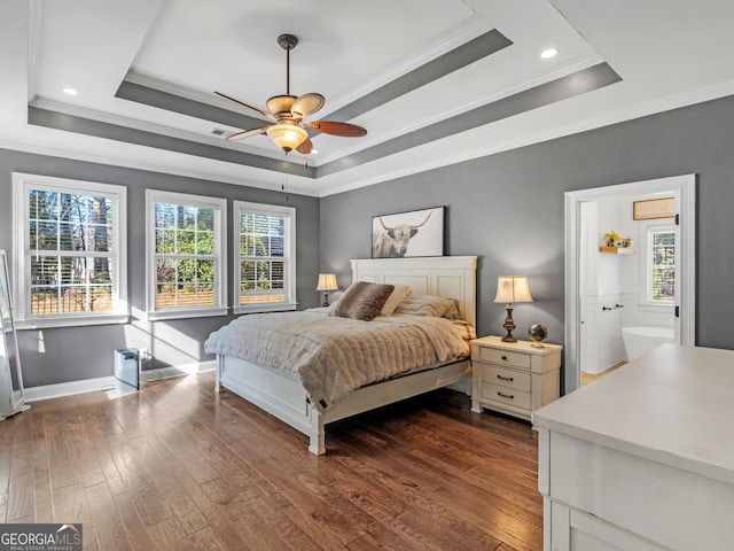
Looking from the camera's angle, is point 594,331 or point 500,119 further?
point 594,331

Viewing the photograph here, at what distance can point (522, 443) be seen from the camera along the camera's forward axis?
3029 millimetres

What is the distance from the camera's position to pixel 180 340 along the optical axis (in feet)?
16.3

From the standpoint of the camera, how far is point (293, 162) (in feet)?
17.3

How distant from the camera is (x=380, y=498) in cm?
230

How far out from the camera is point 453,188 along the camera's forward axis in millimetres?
4469

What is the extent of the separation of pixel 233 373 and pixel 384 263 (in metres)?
2.28

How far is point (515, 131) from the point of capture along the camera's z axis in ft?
11.9

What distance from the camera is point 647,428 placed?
2.66 feet

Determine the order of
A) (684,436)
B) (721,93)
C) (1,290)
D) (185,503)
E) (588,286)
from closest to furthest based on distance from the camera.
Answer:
(684,436) < (185,503) < (721,93) < (1,290) < (588,286)

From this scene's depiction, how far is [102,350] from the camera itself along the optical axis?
443 cm

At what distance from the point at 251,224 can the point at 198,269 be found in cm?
97

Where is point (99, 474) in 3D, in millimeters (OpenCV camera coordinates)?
(-1725, 1282, 2562)

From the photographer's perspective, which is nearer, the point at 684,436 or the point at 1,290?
the point at 684,436

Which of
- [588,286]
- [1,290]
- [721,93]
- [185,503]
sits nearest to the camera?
[185,503]

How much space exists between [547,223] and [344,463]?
107 inches

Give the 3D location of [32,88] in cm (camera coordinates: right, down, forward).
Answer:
(-273, -152, 325)

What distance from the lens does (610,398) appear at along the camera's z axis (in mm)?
999

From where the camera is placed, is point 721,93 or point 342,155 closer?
point 721,93

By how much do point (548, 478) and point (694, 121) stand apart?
3.23 metres

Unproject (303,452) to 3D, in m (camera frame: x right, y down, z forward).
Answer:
(-0.46, 1.29, 2.88)

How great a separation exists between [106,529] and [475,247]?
372 cm

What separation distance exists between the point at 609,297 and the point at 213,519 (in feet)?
17.4
